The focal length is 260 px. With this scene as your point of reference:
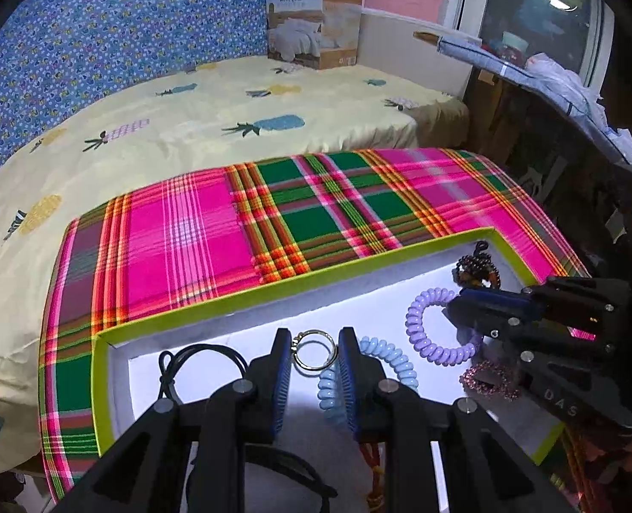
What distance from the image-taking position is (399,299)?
0.163 metres

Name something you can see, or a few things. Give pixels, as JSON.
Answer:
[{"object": "black cord bracelet", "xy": [198, 352]}, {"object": "thin gold ring", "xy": [315, 353]}]

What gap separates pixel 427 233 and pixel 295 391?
0.539 feet

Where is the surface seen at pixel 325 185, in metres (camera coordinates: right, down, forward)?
(0.009, -0.065, 0.235)

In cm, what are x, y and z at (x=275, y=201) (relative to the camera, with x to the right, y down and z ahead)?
(-3.4, -4.5, 21.3)

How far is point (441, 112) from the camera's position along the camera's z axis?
2.451 ft

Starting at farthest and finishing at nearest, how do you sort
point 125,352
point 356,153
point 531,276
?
point 356,153
point 531,276
point 125,352

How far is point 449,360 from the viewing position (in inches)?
5.27

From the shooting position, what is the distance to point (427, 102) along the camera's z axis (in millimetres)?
792

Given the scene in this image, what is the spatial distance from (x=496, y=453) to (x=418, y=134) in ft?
2.511

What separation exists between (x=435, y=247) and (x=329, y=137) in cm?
38.1

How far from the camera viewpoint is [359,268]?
0.143 meters

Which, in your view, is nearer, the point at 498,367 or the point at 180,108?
the point at 498,367

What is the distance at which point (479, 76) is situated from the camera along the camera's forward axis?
84.5 centimetres

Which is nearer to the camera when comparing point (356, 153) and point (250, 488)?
point (250, 488)

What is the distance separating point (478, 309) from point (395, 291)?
5.6cm

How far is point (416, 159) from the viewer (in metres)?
0.294

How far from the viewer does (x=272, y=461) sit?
87 millimetres
